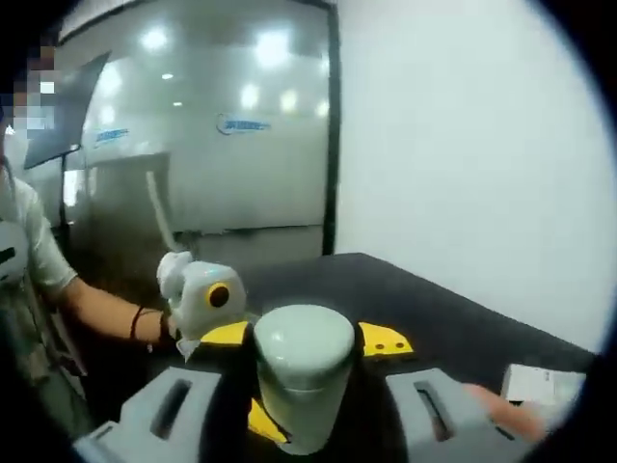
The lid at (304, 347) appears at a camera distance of 3.2 in.
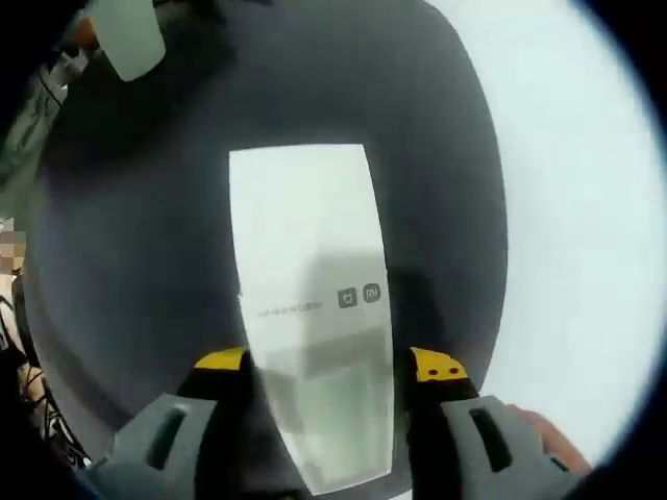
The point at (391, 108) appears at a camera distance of 7.2 in.
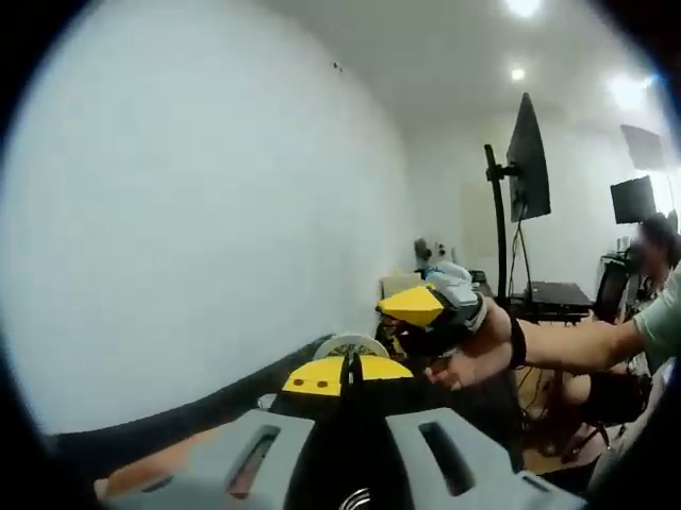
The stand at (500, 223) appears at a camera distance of 28.0 in.
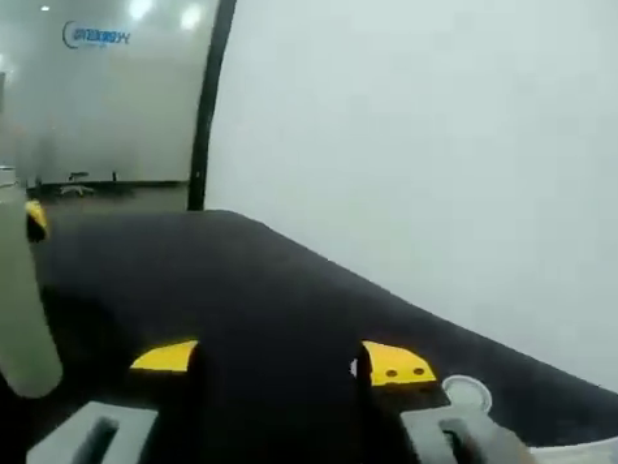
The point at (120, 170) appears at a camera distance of 28.6 in.
